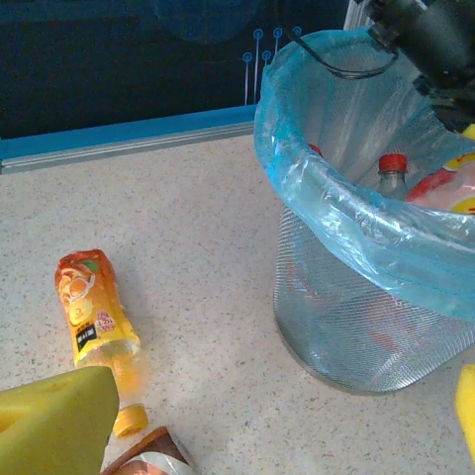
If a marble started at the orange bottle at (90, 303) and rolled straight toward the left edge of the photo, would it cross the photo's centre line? no
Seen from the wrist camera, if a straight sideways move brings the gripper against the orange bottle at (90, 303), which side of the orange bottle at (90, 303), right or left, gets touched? right
